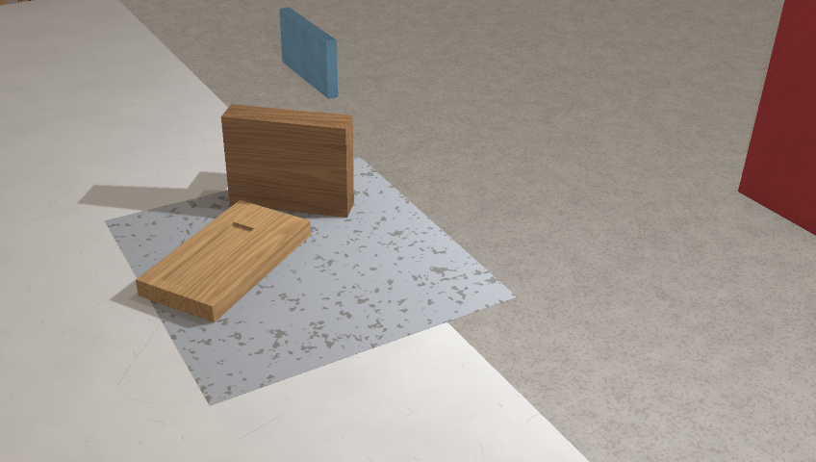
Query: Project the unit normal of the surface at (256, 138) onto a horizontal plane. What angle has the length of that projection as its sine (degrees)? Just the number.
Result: 90
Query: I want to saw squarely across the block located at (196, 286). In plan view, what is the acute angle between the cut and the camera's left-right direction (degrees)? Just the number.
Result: 26
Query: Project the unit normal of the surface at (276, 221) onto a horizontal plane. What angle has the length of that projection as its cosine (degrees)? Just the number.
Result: 90
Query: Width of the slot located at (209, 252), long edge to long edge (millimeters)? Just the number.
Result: 28
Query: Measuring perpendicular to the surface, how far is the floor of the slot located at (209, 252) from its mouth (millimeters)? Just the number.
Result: 4
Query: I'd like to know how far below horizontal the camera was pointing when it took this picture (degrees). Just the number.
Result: 33
